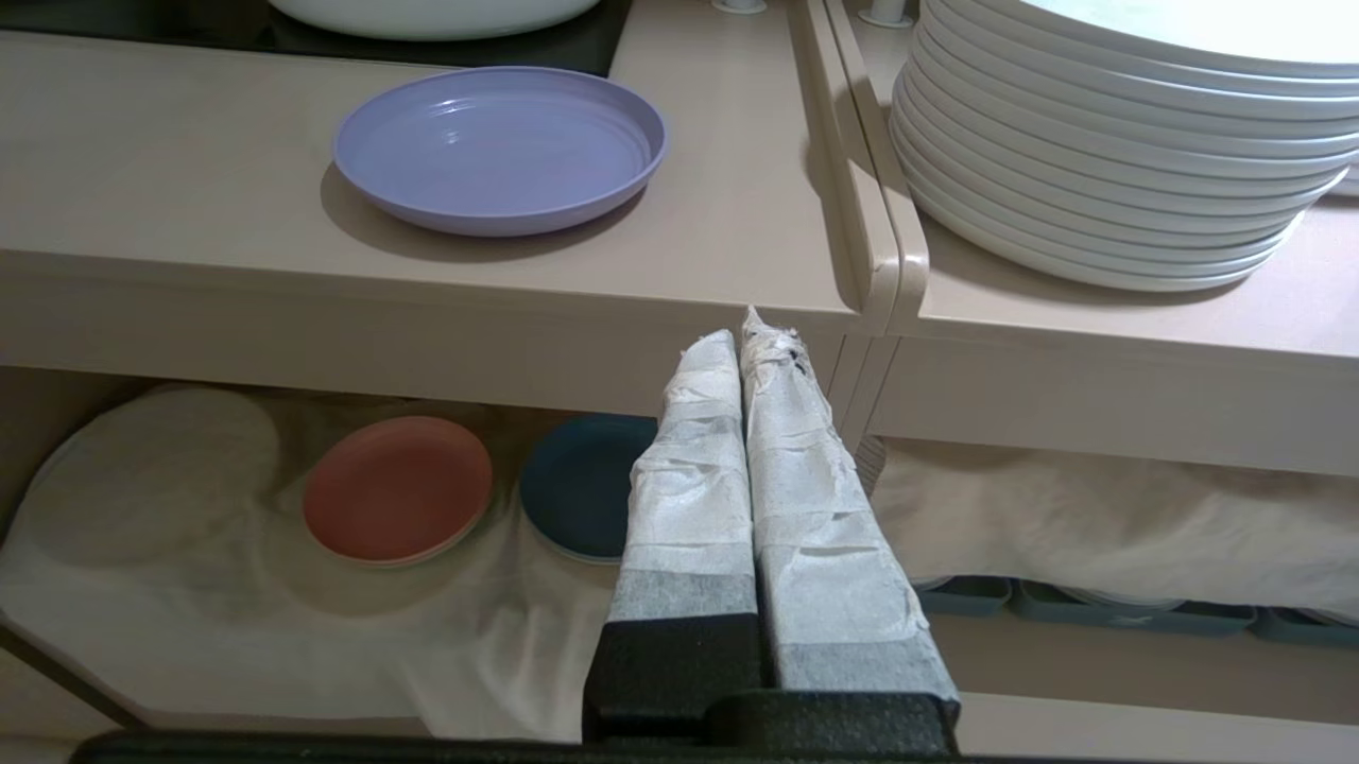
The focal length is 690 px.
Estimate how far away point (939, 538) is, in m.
0.64
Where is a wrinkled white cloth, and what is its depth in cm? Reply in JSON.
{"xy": [499, 647], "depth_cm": 67.2}
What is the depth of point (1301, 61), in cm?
27.5
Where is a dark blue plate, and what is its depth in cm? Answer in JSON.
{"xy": [583, 483], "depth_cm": 75.0}
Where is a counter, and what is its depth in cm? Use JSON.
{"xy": [594, 291], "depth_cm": 34.4}
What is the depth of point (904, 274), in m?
0.34
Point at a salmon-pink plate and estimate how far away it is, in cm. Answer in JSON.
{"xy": [398, 489], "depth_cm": 74.9}
